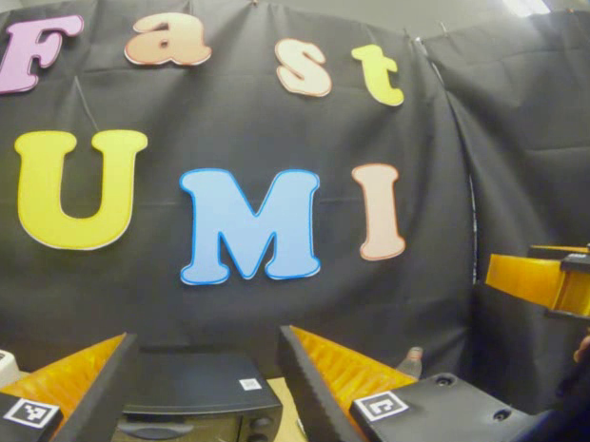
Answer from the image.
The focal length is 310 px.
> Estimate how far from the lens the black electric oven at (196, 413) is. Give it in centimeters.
36.7cm
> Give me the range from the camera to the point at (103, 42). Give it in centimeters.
60.0cm
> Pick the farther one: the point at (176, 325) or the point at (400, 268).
the point at (400, 268)
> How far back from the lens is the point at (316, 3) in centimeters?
181.4cm
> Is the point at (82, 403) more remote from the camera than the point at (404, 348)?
no
